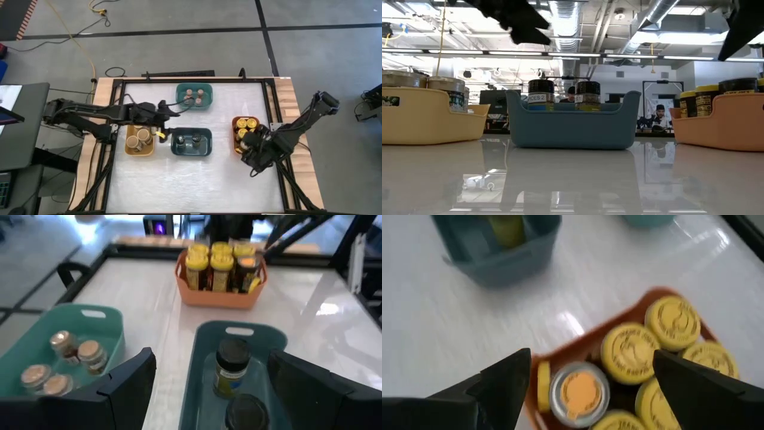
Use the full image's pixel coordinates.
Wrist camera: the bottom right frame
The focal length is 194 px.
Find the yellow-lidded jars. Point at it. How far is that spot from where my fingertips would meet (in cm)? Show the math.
Where the fingertips would meet: pixel (594, 356), depth ≈ 10.9 cm
Yellow-lidded jars: pixel (629, 353), depth ≈ 16.1 cm
Forward = object depth - fingertip depth = 16.1 - 10.9 = 5.2 cm
Right of the fingertips ≈ 3.4 cm
Down from the fingertips ≈ 0.7 cm
Total distance = sqrt(forward^2 + right^2 + down^2) = sqrt(5.2^2 + 3.4^2 + 0.7^2) = 6.3 cm
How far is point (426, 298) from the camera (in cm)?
27.1
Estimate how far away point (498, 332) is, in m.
0.27
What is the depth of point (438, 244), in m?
0.30
